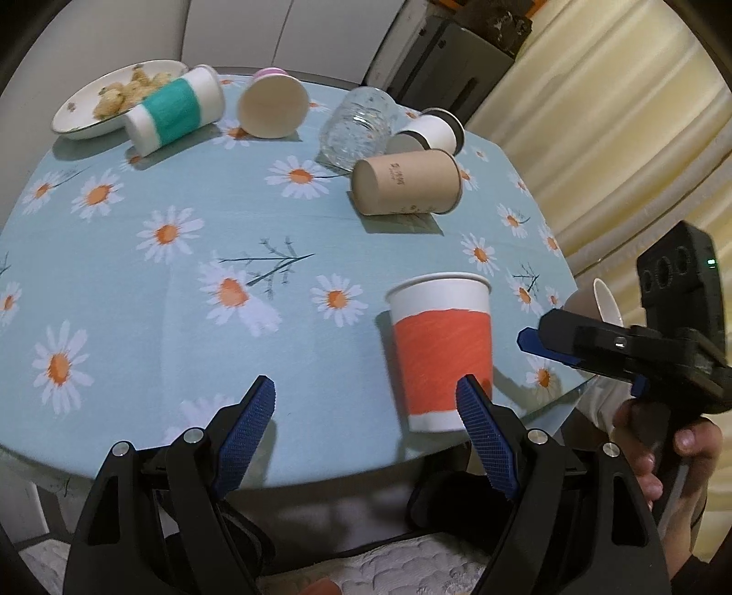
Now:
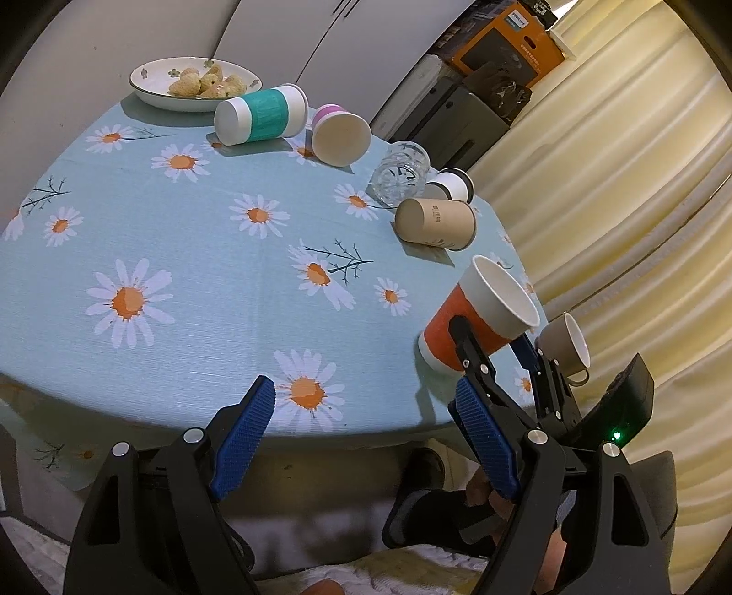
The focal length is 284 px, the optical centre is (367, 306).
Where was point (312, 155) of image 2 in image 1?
[246, 134]
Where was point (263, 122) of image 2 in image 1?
[170, 120]
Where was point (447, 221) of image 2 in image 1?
[416, 180]
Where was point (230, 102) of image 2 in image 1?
[130, 113]
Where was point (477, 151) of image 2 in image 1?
[483, 89]
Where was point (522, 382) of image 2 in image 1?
[537, 374]
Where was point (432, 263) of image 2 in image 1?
[407, 236]
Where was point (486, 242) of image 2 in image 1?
[496, 191]
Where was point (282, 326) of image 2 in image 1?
[188, 370]
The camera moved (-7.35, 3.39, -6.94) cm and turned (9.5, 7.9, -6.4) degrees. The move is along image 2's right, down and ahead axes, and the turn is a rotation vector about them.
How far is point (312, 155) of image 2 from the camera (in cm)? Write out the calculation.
In image 1: (246, 134)
Lens distortion: too large to triangulate
Estimated depth ~ 32.1 cm
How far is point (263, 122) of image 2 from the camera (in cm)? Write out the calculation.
In image 1: (170, 120)
Lens distortion: too large to triangulate
Estimated depth ~ 23.7 cm
